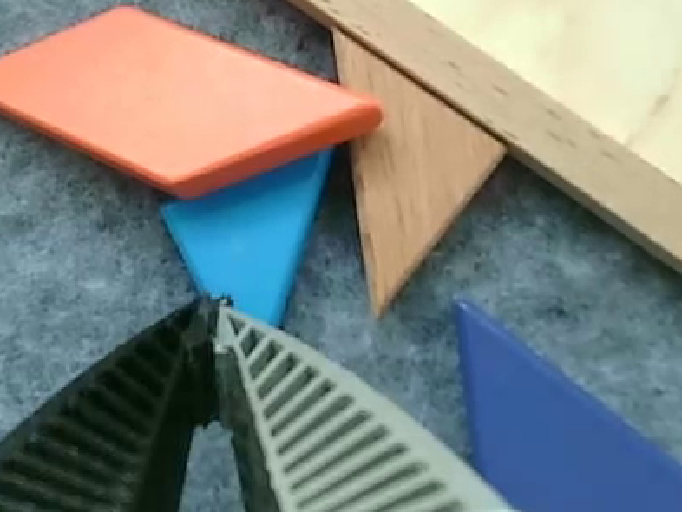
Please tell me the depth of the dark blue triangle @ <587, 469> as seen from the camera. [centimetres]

12.0 centimetres

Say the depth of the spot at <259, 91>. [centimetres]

11.6 centimetres

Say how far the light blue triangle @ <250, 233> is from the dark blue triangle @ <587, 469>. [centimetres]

6.0 centimetres

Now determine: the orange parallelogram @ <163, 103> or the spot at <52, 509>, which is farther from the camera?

the orange parallelogram @ <163, 103>

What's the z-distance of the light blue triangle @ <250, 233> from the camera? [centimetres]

12.4 centimetres

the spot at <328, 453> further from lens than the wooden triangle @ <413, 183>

no

